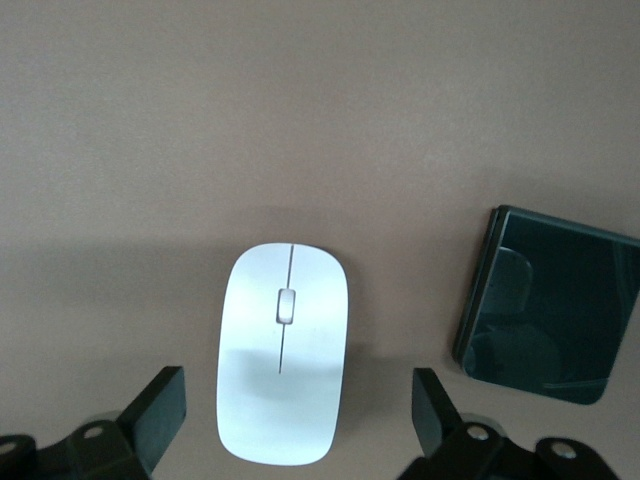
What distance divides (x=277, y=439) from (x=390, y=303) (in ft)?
0.275

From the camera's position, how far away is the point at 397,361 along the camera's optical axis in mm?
196

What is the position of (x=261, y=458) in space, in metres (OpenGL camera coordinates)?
(-0.030, -0.103, -0.186)

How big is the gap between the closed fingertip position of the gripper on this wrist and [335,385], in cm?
1.9

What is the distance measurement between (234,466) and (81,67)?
8.37 inches

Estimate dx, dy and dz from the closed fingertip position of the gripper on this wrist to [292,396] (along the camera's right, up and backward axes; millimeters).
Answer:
(-4, -7, -11)

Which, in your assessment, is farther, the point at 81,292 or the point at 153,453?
the point at 81,292

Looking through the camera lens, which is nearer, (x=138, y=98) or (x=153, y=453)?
(x=153, y=453)

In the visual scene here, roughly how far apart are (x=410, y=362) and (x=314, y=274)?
0.232ft

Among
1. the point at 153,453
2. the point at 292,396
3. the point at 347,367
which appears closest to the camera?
the point at 153,453

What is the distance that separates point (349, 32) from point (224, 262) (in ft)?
0.407

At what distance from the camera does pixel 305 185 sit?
7.36 inches

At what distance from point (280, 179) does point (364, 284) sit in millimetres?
66

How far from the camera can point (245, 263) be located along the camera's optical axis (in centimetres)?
17.4

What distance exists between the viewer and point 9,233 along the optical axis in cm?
19.0

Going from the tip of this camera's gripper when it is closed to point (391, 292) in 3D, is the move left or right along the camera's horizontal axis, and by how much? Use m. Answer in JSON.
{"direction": "right", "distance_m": 0.044}

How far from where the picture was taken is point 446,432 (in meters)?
0.114

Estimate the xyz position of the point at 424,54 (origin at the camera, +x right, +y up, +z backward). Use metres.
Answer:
(0.047, 0.089, -0.180)

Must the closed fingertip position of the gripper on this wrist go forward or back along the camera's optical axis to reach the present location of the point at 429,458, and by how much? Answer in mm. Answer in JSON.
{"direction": "back", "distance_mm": 76}

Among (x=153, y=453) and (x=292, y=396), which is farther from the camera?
(x=292, y=396)

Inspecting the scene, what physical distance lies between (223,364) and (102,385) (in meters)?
0.075

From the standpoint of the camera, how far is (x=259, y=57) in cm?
18.0

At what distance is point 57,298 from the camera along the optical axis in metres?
0.193

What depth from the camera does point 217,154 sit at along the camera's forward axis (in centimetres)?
18.5

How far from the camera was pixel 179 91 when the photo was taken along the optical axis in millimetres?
182

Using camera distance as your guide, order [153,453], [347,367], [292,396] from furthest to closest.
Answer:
[347,367] → [292,396] → [153,453]

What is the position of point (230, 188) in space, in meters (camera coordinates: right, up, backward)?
(-0.045, 0.027, -0.187)
